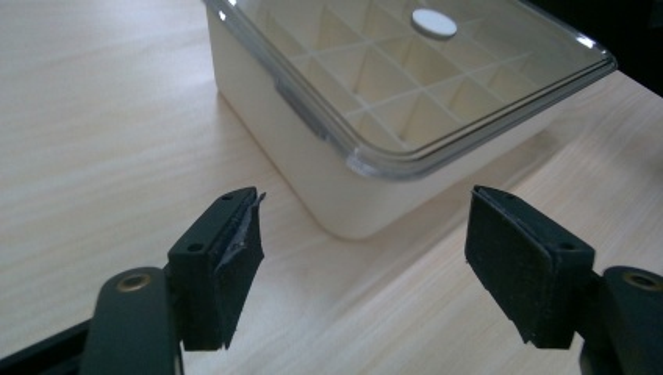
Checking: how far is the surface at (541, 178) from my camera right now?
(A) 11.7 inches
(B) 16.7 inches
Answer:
A
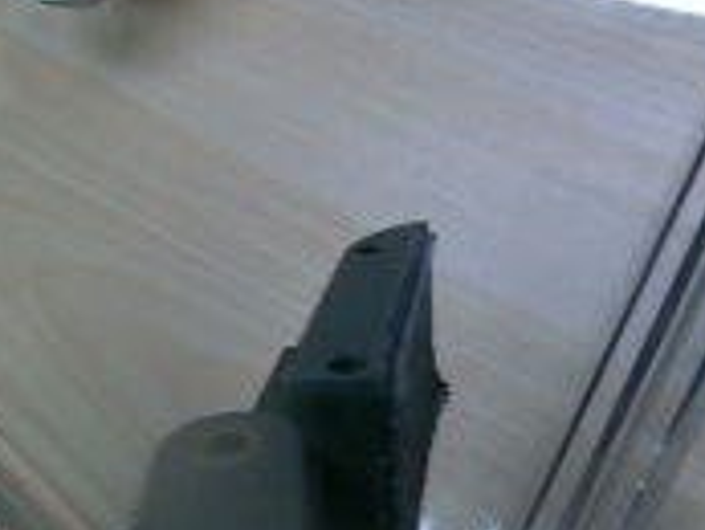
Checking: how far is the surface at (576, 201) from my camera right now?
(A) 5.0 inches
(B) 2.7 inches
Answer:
A
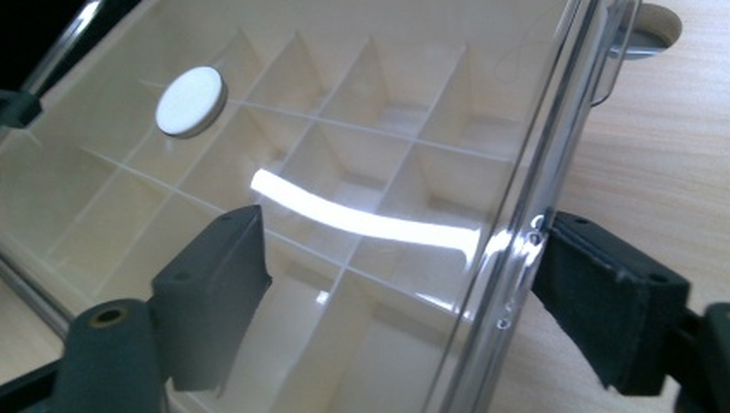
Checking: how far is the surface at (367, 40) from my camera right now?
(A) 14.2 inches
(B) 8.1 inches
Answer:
B
